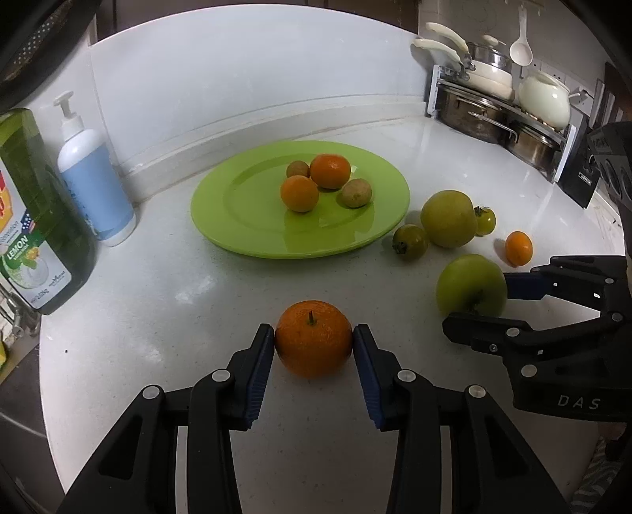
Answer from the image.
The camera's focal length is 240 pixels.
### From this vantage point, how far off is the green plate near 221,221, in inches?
7.8 in.

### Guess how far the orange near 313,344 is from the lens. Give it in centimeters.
10.5 cm.

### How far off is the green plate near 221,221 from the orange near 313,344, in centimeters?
14.5 cm.

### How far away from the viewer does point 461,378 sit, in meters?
0.120 m.

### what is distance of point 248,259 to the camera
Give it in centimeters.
18.9 cm.

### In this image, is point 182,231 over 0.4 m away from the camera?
No.

